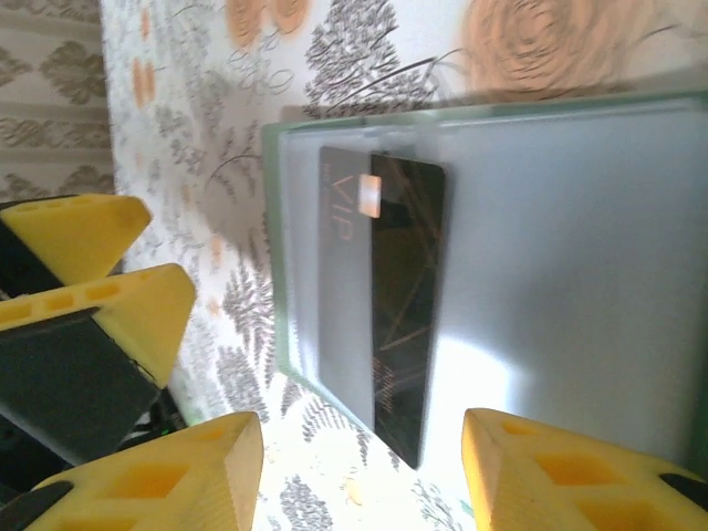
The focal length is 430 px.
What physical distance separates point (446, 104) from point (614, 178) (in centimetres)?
4.5

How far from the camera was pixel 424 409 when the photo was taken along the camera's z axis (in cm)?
11.9

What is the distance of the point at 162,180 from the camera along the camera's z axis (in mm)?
335

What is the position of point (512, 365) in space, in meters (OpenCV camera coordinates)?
(0.035, 0.023, 0.098)

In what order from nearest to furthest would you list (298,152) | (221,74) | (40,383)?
(40,383)
(298,152)
(221,74)

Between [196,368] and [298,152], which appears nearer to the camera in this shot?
[298,152]

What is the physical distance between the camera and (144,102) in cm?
34.4

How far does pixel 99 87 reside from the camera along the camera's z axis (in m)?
0.52

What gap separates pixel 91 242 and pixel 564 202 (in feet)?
0.74

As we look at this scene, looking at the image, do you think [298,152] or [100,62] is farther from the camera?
[100,62]

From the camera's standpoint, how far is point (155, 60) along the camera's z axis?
0.998ft

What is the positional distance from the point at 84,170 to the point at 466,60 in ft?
1.89

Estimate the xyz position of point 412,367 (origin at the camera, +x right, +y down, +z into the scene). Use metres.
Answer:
(0.015, 0.028, 0.119)

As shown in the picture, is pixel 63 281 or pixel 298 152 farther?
pixel 63 281

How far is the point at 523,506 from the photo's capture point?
6.3 centimetres

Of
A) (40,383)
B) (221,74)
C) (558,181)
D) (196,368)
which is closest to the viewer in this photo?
(558,181)

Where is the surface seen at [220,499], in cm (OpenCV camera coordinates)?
(-2.2, 3.8, 6.9)

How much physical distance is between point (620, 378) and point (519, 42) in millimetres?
71

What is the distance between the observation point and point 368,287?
0.13 meters

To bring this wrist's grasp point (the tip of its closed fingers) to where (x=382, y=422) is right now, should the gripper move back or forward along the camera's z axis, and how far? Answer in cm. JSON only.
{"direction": "forward", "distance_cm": 4.0}

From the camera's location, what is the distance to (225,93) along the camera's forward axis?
214 millimetres

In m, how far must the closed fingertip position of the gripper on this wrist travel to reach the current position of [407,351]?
0.03

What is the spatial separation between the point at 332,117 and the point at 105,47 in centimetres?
42.3

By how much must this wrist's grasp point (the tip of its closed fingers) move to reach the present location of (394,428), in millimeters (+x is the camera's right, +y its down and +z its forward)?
(10, 13, 36)

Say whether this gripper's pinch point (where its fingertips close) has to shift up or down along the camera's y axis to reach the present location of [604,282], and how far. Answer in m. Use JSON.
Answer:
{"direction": "up", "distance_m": 0.032}

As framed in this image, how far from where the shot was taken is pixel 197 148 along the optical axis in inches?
10.16

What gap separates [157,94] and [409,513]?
31.3cm
